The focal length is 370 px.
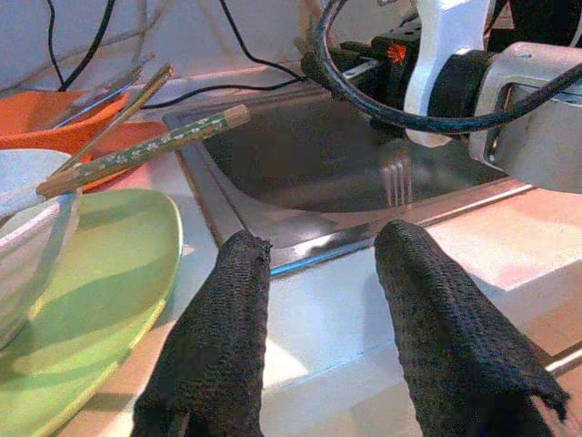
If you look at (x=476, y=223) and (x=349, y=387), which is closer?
(x=349, y=387)

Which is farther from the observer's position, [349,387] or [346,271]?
[346,271]

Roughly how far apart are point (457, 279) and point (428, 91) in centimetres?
14.4

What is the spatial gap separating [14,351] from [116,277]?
0.187 feet

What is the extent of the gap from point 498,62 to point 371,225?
0.123m

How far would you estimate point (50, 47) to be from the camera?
45.5 cm

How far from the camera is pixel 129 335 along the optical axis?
0.170 m

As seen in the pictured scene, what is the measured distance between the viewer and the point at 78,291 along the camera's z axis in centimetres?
20.1

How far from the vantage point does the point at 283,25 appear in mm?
576

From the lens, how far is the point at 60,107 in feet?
1.283

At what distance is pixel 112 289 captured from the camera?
0.659ft

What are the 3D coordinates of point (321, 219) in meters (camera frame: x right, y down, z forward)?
(0.018, 0.000, 0.262)

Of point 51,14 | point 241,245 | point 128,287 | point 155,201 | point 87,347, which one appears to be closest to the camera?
point 241,245

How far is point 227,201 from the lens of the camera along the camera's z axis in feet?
0.950

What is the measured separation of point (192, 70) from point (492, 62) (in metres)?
0.488

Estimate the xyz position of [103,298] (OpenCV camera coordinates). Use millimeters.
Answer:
(-105, 42, 196)

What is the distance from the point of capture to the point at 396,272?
0.086m

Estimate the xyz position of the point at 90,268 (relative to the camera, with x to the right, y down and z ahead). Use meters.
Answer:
(-0.123, 0.028, 0.216)

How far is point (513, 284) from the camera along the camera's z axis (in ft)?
0.692

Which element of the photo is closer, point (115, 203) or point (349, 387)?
point (349, 387)

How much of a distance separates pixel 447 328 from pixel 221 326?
3.9 cm

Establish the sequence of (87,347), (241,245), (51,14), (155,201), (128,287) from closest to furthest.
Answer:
(241,245) < (87,347) < (128,287) < (155,201) < (51,14)

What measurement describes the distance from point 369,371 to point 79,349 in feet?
0.461
